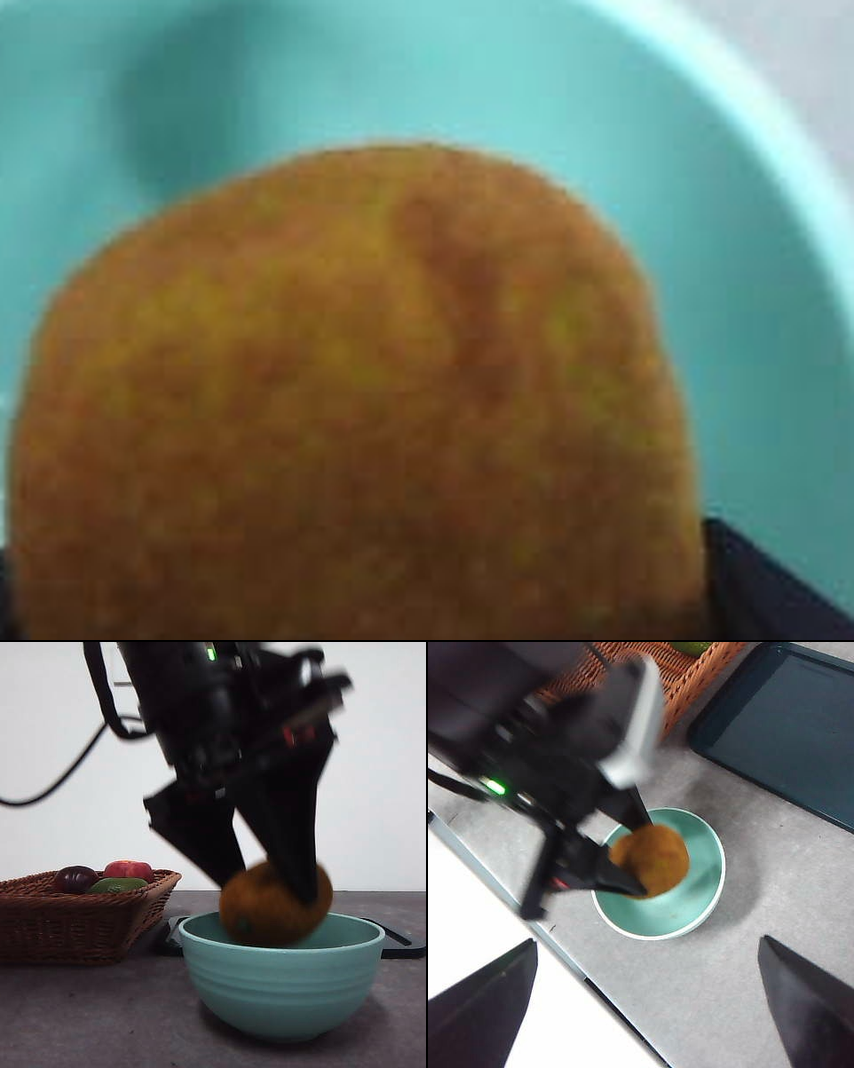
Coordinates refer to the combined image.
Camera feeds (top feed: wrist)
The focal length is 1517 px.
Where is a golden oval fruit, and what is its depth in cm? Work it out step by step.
Position in the image: (353, 555)
Opposite edges: (14, 597), (703, 562)
Apparent size = √((703 - 14)² + (597 - 562)²) = 690 px
True size ≈ 4.8 cm
Distance from the camera = focal length · true size / apparent size = 1517 · 4.8 / 690 = 10.6 cm
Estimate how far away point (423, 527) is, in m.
0.100
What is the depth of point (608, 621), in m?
0.102
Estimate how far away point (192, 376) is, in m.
0.101
